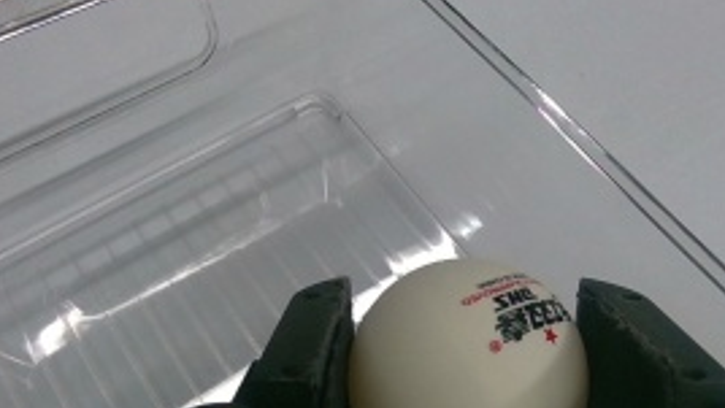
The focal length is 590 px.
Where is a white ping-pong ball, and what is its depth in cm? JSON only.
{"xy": [466, 352], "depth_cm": 7.1}
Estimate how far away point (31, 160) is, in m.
0.20
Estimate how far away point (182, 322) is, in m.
0.18
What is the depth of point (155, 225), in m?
0.20
